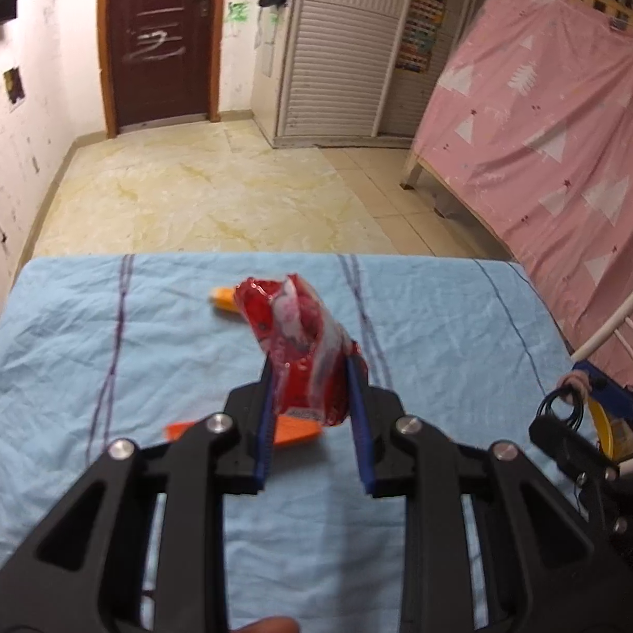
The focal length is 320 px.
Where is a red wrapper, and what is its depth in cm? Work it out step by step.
Pixel: (306, 344)
Endpoints: (281, 281), (333, 425)
Span in the image = sqrt((333 - 281)^2 + (425 - 281)^2) = 153 px
Actual span: about 5.3 cm
Depth = focal length * actual span / span in the image = 320 * 5.3 / 153 = 11.1 cm
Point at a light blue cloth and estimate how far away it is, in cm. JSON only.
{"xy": [314, 552], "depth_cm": 14.5}
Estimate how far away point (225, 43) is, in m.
1.749
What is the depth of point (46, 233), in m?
1.236
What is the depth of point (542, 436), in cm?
11.0
